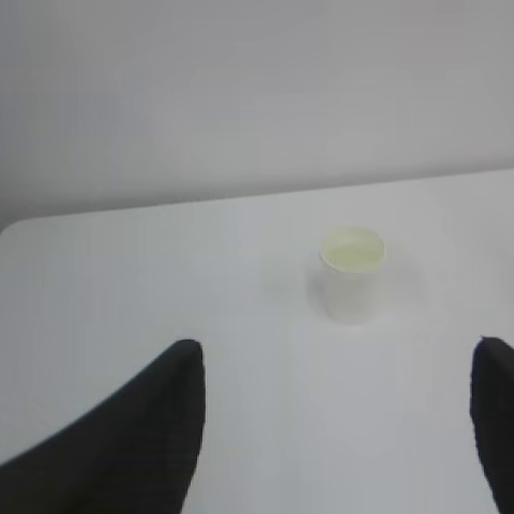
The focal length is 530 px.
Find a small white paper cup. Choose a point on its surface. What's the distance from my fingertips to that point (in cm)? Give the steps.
Where the fingertips would meet: at (337, 378), depth ≈ 12.0 cm
Small white paper cup: at (352, 251), depth ≈ 53.4 cm
Forward = object depth - fingertip depth = 53.4 - 12.0 = 41.4 cm
Right of the fingertips ≈ 2.3 cm
Down from the fingertips ≈ -2.0 cm
Straight-line distance = sqrt(forward^2 + right^2 + down^2) = sqrt(41.4^2 + 2.3^2 + (-2.0)^2) = 41.5 cm
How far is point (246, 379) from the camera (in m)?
0.493
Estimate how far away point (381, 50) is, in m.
0.631
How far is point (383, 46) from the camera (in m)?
0.628
